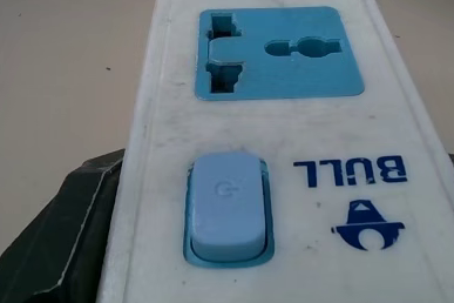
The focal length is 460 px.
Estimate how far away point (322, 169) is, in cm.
7.2
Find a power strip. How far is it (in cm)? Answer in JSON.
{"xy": [284, 140], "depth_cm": 7.6}
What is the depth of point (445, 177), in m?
0.071
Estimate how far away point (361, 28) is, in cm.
10.2
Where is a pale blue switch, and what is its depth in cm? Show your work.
Position in the image: (227, 193)
Opposite edges: (224, 153), (229, 262)
Size in pixels = sqrt((229 - 224)^2 + (262 - 153)^2) = 109 px
Actual size ≈ 1.7 cm
Depth = focal length * actual size / size in pixels = 460 * 1.7 / 109 = 7.2 cm
